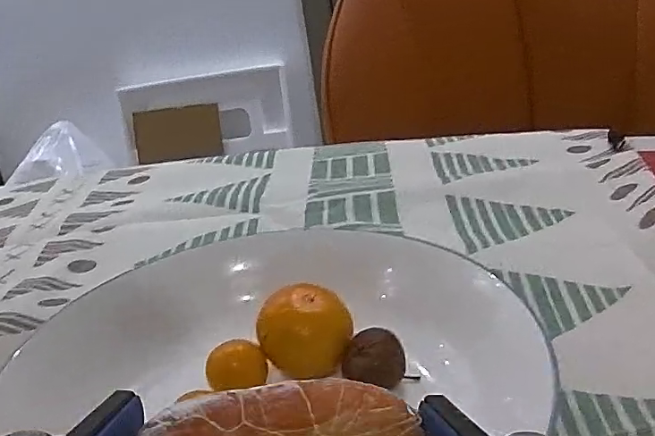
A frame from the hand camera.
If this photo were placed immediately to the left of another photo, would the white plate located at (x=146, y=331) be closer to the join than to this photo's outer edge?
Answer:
No
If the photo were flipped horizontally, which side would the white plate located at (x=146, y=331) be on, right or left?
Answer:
Right
